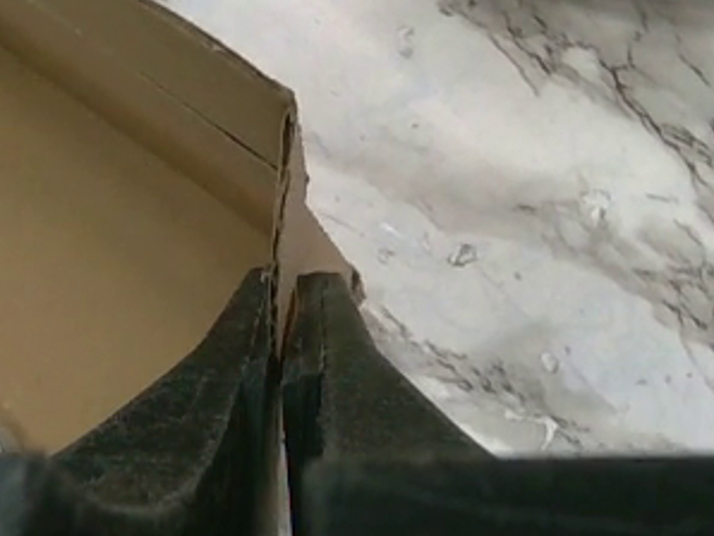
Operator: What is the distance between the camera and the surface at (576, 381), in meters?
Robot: 0.288 m.
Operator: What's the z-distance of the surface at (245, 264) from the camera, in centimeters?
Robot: 28.4 cm.
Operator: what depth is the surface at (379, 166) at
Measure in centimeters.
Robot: 31.1 cm.
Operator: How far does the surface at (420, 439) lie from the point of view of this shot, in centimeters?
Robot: 8.4 cm.
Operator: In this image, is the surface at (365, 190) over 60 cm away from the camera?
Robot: No.
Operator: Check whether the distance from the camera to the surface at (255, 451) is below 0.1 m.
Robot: Yes.
